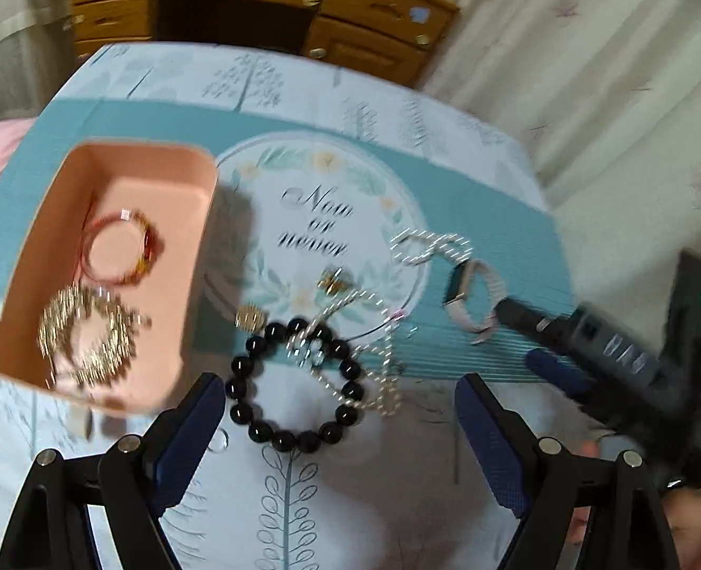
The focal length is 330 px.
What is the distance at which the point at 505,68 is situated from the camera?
1.564 feet

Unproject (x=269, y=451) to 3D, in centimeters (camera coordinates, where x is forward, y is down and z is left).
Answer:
(18.0, 10.4, 5.0)

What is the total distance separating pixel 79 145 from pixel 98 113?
11.0cm

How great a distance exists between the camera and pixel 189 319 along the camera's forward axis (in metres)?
0.166

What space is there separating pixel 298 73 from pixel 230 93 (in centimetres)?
9.4

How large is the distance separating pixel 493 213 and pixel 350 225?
0.184 meters

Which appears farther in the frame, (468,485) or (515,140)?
(515,140)

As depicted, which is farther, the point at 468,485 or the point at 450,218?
the point at 450,218

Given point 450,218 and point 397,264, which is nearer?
point 397,264

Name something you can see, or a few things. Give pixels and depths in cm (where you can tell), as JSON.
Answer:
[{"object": "pink tray", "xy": [179, 276], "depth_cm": 19.9}, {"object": "bench", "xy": [338, 541], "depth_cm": 16.9}, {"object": "black bead bracelet", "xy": [296, 382]}]

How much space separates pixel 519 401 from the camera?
25.9cm

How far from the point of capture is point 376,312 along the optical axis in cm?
24.2

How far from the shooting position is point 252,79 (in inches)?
11.76

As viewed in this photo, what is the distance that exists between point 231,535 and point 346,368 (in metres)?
0.138

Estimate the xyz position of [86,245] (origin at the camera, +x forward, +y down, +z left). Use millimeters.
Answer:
(178, -30, 191)

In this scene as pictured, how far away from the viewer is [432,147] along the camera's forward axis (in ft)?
1.139

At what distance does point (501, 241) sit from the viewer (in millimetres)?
327

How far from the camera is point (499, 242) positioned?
324 mm
